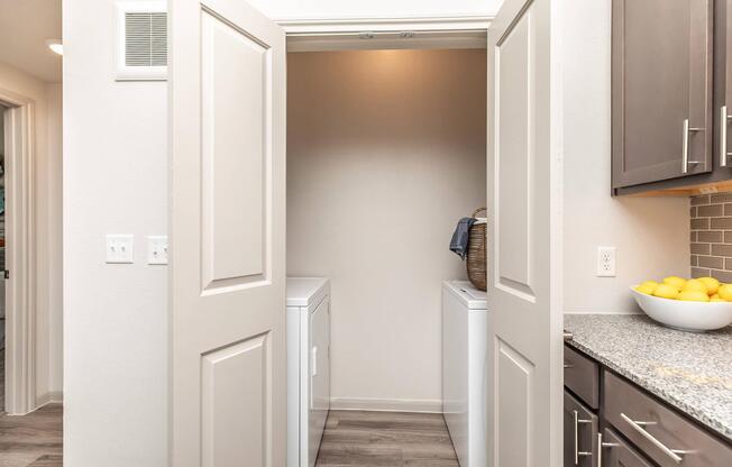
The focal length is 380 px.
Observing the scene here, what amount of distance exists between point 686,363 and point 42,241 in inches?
142

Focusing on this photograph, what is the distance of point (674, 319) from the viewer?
1254mm

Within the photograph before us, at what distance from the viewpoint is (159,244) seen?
1630mm

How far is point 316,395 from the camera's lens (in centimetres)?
207

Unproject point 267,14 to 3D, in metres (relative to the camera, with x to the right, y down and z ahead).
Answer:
(-0.43, -0.95, 1.65)

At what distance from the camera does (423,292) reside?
2.74m

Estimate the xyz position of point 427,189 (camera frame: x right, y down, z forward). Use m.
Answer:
(0.44, -0.32, 2.73)

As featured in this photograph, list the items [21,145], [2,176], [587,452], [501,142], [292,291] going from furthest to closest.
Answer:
[2,176] → [21,145] → [292,291] → [501,142] → [587,452]

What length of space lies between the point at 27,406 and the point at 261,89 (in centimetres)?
284

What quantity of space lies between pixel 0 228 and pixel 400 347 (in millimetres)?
4228

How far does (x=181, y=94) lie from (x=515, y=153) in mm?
1101

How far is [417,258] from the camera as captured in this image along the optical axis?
2.74 m

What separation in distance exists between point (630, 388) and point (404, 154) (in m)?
2.04

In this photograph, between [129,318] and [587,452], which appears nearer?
[587,452]

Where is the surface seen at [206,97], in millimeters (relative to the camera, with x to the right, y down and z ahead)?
(-535, -456, 1275)

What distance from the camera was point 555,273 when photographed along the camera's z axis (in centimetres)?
105

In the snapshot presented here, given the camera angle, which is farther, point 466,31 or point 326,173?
point 326,173

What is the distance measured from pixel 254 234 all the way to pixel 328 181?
1.38 meters

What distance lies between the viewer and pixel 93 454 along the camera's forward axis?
1.65m

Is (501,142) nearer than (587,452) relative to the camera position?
No

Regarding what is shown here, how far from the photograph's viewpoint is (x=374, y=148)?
9.01ft

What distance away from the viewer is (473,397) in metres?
1.81

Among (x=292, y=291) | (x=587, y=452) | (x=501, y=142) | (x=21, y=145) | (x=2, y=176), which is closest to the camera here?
(x=587, y=452)
